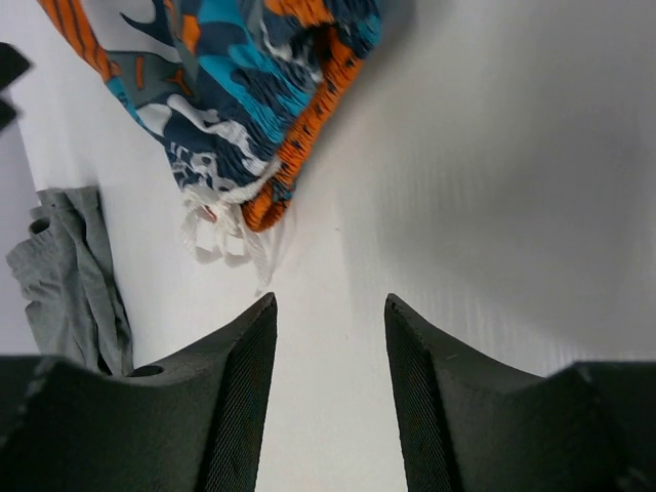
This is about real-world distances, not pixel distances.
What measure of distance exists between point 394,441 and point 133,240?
352 mm

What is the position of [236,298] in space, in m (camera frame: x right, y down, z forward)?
(-0.079, 0.041, 0.327)

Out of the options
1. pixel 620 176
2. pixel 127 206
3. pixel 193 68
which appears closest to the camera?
pixel 620 176

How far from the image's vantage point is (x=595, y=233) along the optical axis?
148mm

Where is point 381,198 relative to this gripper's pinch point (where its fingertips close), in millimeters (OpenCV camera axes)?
(25, -42, 60)

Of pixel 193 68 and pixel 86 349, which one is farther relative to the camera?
pixel 86 349

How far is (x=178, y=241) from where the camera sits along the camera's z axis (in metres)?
0.38

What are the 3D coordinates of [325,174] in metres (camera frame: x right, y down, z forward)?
(-0.005, -0.041, 0.232)

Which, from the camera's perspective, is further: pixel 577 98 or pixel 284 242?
pixel 284 242

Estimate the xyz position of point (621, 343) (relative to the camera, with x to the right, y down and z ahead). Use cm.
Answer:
(10.6, 3.6, 15.0)

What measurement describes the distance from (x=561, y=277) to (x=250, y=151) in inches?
5.93

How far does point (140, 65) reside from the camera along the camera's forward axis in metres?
0.23

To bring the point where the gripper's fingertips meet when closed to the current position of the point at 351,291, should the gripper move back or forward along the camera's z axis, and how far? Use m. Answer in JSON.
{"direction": "forward", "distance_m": 0.089}

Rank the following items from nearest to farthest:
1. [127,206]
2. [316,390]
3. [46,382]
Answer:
1. [46,382]
2. [316,390]
3. [127,206]

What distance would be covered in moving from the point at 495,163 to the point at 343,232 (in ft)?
0.30

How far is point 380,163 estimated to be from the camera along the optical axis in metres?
0.20

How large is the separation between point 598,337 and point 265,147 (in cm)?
16.1

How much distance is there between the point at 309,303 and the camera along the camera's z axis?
0.27 m

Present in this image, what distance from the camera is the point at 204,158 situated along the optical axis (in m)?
0.23

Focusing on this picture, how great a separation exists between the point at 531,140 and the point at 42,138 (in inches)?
27.23

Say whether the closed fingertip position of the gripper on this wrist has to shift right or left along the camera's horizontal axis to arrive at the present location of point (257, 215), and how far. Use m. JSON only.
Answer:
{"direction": "left", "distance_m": 0.041}

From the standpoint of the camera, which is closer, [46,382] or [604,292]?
[46,382]

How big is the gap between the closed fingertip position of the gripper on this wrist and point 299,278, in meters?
0.12

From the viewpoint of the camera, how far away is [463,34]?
6.39 inches

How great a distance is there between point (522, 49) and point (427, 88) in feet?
0.13

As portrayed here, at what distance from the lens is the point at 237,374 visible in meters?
0.09

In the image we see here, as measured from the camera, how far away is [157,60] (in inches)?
8.89
